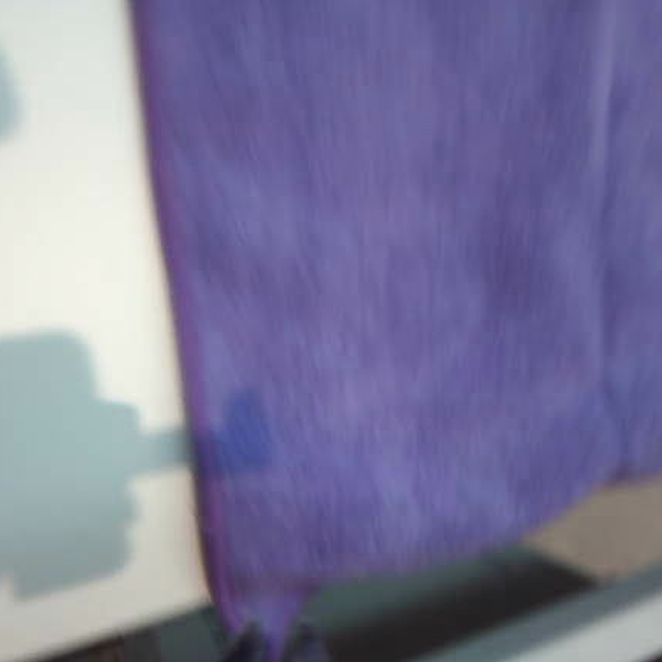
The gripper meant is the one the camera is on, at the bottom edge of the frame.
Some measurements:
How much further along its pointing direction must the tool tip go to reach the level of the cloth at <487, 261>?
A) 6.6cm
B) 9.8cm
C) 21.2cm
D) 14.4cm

D

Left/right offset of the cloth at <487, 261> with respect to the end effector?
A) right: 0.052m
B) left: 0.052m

A

